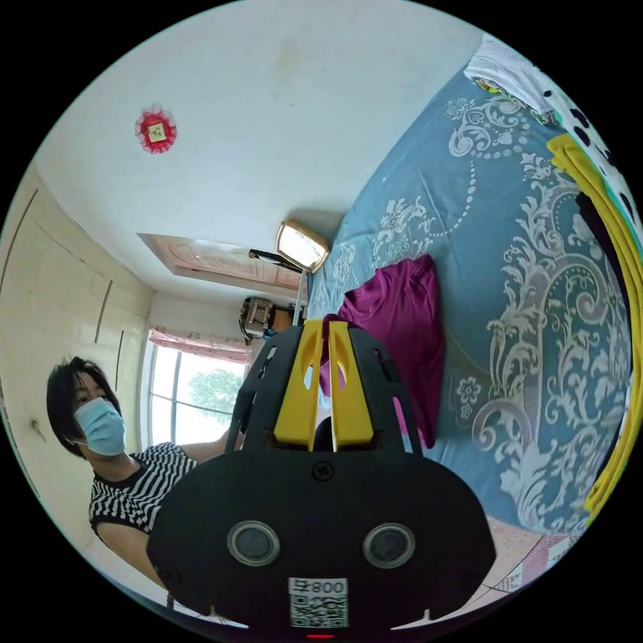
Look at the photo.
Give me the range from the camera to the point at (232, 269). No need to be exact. roughly 2.2 m
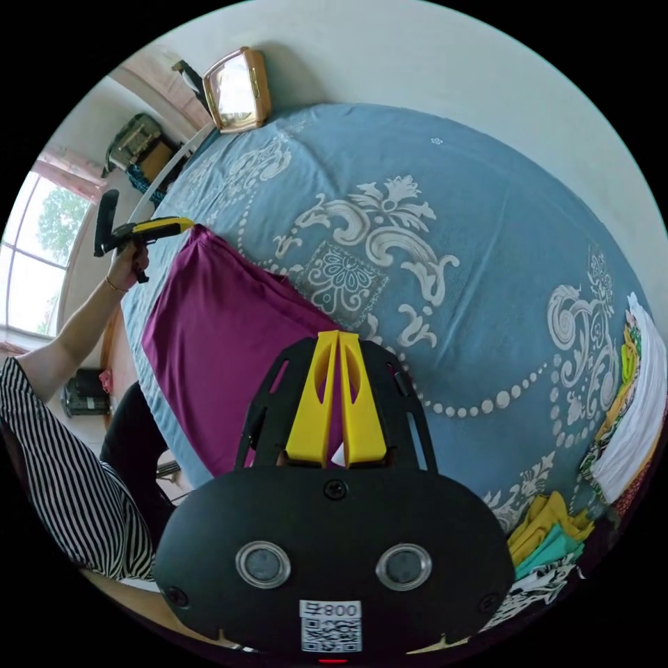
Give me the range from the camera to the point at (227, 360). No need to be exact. roughly 0.3 m
